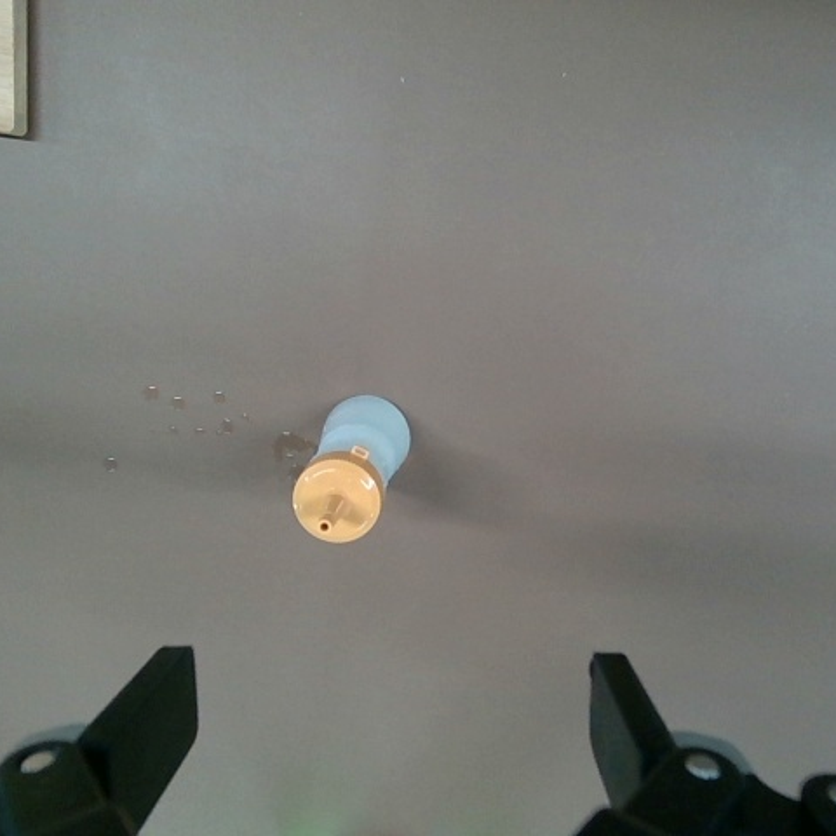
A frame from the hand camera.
- How far away along the pointing direction is the squeeze bottle at column 354, row 460 from the gripper fingertips? (in cm) Format: JSON
- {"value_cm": 24.4}
- Left of the end effector or right of it, where's the squeeze bottle at column 354, row 460? Format: JSON
- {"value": "left"}
